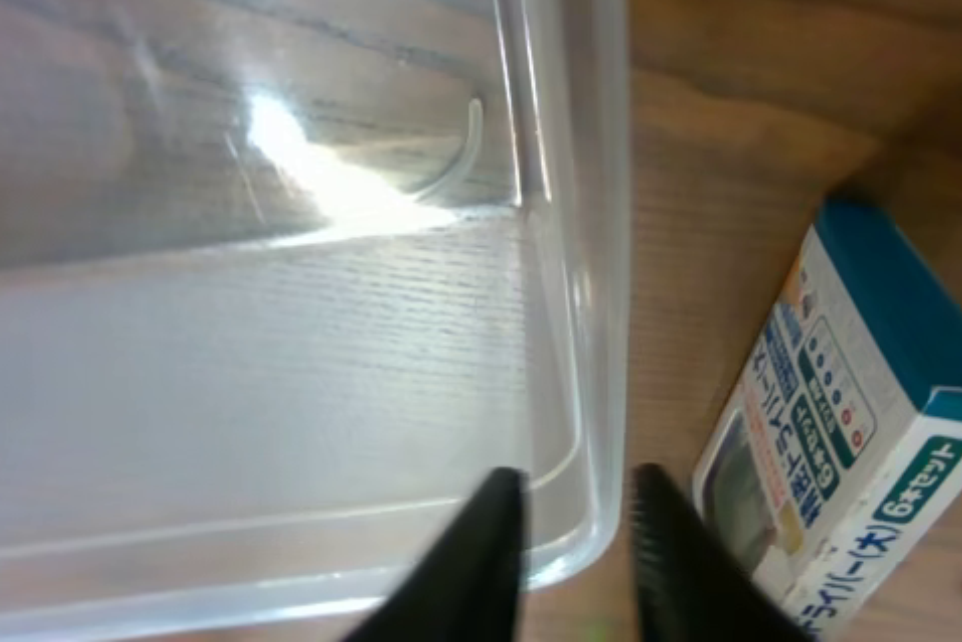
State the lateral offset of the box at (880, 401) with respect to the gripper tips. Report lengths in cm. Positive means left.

-6.6

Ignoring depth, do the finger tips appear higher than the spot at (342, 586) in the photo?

yes

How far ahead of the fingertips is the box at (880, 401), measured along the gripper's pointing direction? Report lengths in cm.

4.4

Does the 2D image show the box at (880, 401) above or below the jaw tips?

above

